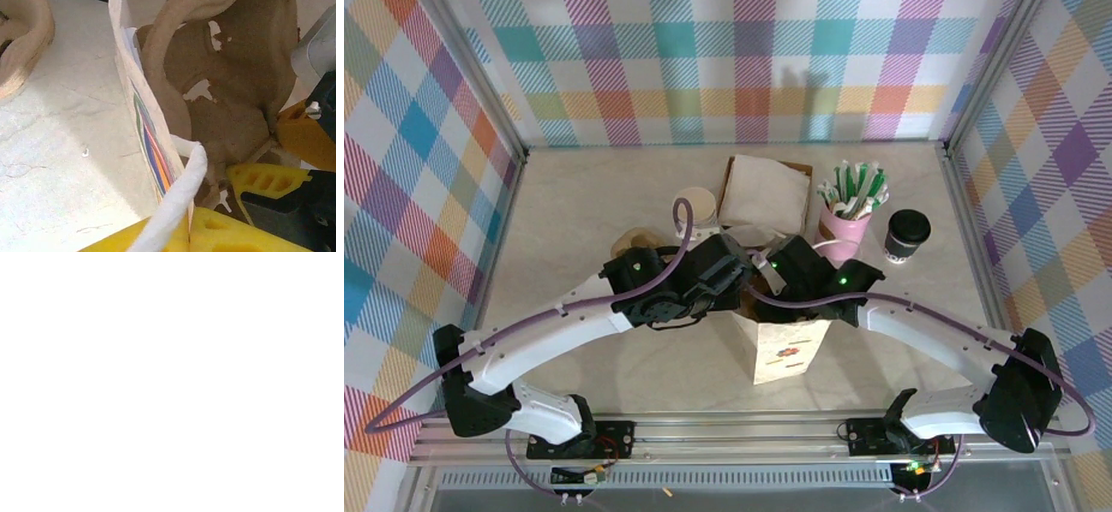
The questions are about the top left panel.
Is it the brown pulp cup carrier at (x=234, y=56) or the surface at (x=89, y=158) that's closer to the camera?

the brown pulp cup carrier at (x=234, y=56)

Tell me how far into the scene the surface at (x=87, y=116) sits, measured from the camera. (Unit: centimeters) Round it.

33 centimeters

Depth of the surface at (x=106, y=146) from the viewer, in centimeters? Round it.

33 centimeters

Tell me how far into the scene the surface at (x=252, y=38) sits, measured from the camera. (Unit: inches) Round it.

7 inches

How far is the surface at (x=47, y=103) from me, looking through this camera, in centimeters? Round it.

32 centimeters

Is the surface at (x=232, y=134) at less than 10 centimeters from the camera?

no

